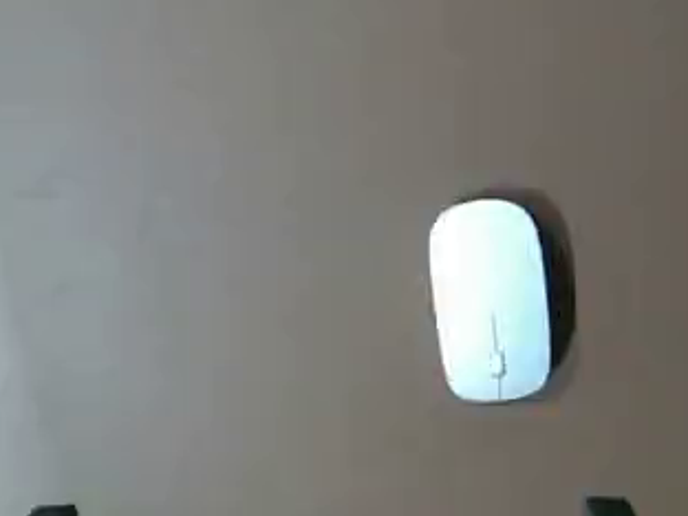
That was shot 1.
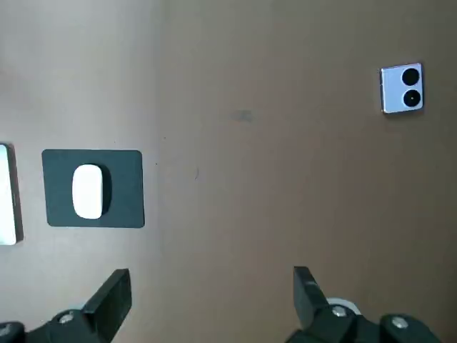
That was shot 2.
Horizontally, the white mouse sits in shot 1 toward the right.
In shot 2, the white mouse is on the left.
